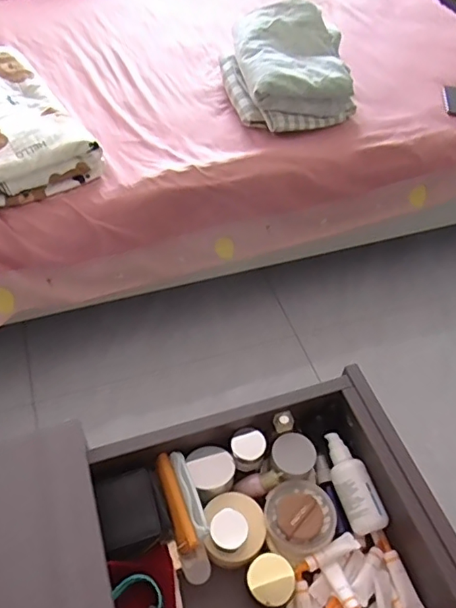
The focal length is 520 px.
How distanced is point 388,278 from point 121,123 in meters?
1.06

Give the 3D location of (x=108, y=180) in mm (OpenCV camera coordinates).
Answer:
(-304, -312, 1322)

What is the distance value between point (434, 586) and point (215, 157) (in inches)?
44.56

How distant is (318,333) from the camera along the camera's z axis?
1.79 meters

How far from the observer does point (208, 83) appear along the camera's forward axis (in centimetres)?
171.6

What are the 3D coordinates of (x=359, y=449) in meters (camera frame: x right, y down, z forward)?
(0.164, 0.182, 0.645)

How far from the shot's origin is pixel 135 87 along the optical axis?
66.56 inches

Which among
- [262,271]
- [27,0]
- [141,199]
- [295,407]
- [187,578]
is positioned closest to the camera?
[187,578]

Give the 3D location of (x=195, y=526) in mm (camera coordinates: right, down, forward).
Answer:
(-36, 246, 568)

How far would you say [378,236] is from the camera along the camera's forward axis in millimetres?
1825

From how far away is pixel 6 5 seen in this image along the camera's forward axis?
2059 mm

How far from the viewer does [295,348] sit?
166.6 centimetres

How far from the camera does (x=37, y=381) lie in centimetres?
156.2

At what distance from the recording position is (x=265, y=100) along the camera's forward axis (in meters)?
1.45

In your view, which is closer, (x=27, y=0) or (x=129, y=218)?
(x=129, y=218)

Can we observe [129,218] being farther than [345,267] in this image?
No

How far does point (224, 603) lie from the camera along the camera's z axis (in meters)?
0.58

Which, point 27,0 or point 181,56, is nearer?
point 181,56

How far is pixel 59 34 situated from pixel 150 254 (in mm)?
1099

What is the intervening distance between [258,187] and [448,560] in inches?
41.92

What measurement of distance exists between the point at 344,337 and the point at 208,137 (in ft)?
2.72

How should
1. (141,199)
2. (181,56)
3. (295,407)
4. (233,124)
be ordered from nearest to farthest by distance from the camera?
(295,407), (141,199), (233,124), (181,56)

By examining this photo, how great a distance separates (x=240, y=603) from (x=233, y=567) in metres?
0.04
